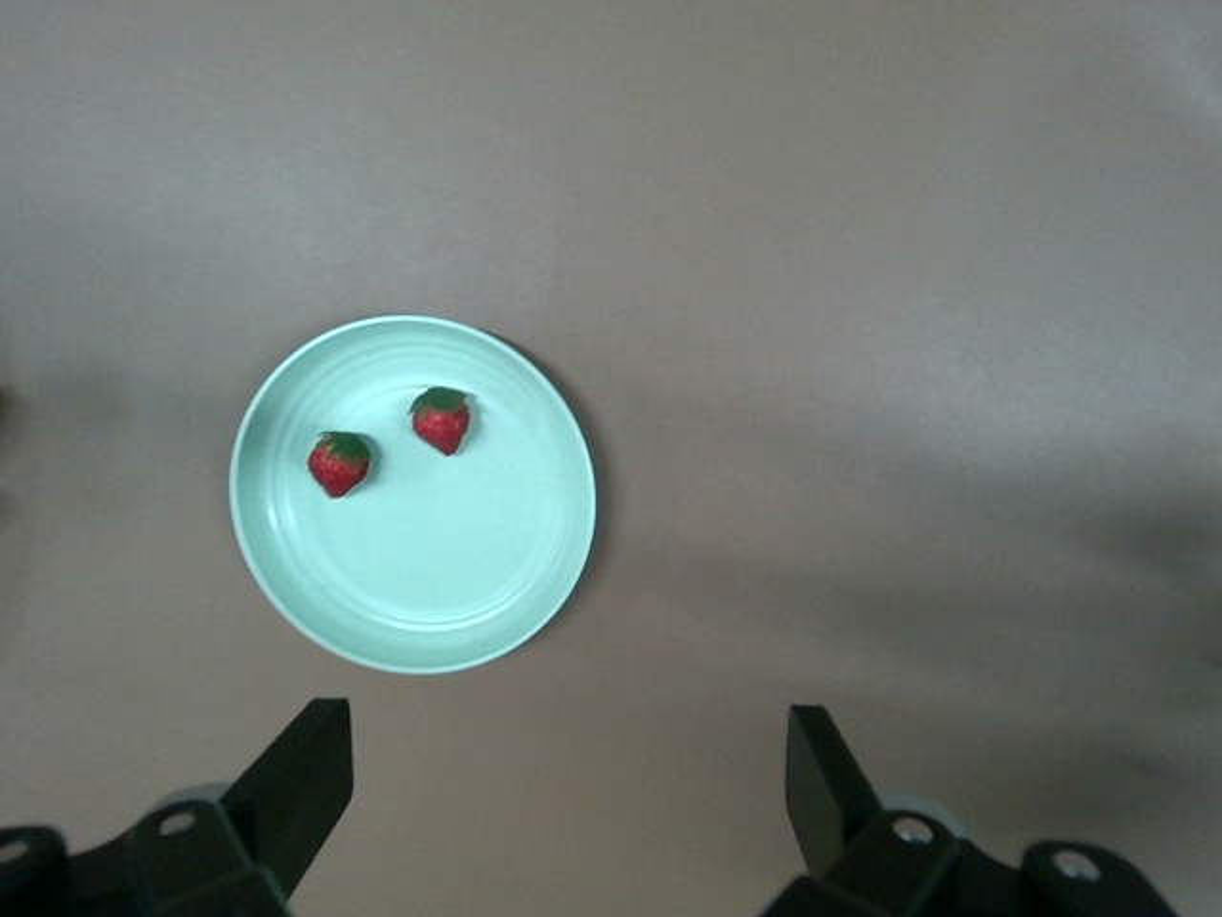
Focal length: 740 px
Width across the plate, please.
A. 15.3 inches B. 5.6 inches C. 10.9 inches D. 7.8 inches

D

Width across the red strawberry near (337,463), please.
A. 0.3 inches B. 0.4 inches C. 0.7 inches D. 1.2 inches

D

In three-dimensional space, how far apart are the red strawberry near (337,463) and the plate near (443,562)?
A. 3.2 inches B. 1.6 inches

A

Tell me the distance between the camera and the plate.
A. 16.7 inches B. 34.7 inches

A

